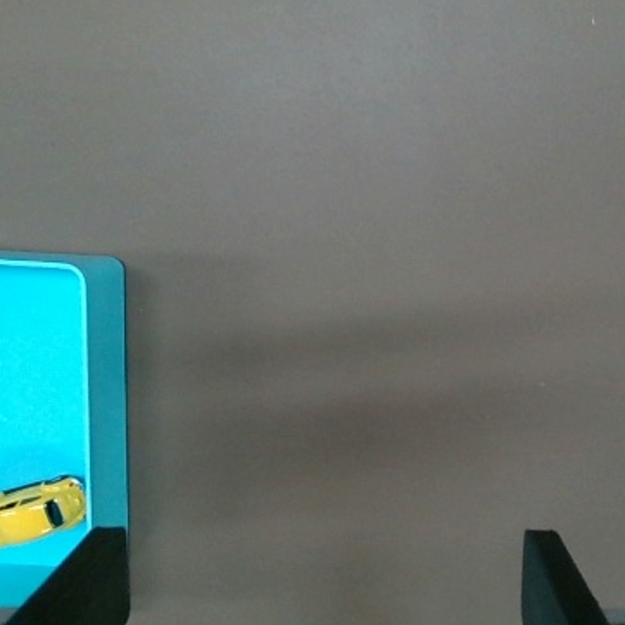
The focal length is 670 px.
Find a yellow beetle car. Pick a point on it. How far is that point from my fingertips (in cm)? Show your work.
Where the fingertips would meet: pixel (329, 541), depth ≈ 16.4 cm
Yellow beetle car: pixel (26, 513), depth ≈ 55.1 cm
Ahead = object depth - fingertip depth = 55.1 - 16.4 = 38.7 cm
Right of the fingertips ≈ -27.6 cm
Down from the fingertips ≈ 12.4 cm
Straight-line distance = √(ahead² + right² + down²) = √(38.7² + (-27.6)² + 12.4²) = 49.1 cm
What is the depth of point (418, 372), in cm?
60.4
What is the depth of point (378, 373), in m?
0.60
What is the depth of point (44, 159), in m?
0.57
